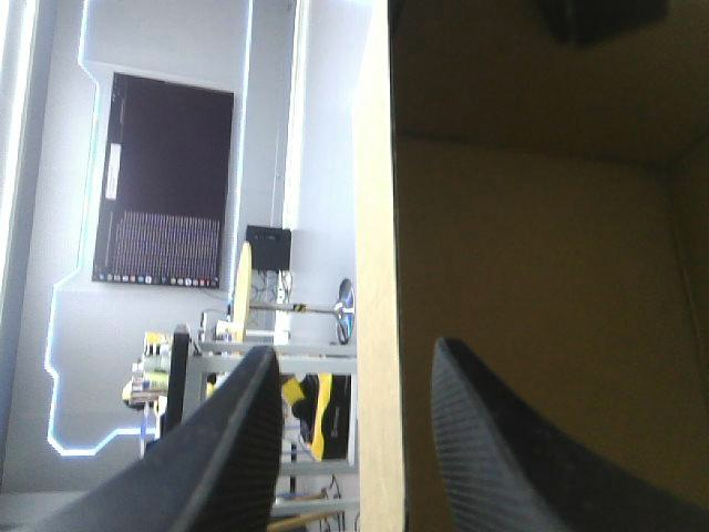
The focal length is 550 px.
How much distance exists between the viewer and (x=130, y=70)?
5.376m

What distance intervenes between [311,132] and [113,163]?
1.966 meters

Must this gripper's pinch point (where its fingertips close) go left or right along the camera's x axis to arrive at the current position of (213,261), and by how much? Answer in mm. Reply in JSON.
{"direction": "left", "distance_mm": 1384}

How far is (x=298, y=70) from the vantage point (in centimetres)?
577.6

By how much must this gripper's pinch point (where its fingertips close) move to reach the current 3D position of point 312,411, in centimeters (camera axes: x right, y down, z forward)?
(-24.4, 109.2, 344.4)

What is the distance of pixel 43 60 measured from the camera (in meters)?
5.097

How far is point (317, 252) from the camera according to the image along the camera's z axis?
463.5cm

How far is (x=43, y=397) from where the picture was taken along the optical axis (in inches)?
194.16

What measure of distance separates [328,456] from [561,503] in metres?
3.543

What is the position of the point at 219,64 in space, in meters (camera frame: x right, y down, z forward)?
(-1.327, -1.773, 5.608)

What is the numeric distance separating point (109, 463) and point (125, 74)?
12.058 feet

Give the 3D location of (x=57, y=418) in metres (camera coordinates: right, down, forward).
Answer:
(-2.610, 1.602, 4.932)

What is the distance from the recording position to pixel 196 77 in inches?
217.61

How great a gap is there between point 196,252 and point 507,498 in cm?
565.1

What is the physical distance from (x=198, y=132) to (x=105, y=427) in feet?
9.629

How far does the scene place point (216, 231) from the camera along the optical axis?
556.6 cm

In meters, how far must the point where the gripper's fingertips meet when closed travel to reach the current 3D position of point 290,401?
3.610

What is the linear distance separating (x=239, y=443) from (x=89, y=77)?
598.5cm

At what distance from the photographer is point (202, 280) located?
548.3 cm

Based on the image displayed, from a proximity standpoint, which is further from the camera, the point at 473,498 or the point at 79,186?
the point at 79,186

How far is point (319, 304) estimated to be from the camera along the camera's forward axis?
4406 millimetres

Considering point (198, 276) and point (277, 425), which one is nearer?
point (277, 425)

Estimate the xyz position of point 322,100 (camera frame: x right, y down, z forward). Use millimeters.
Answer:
(-244, -1237, 4892)

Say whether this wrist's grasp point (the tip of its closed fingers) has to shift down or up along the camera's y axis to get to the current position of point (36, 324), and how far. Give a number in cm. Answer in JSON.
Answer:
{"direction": "down", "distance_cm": 74.5}

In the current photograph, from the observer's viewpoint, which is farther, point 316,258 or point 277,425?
point 316,258

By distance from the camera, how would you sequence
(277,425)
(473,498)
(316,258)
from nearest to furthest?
(473,498), (277,425), (316,258)

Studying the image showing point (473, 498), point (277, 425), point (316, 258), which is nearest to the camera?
point (473, 498)
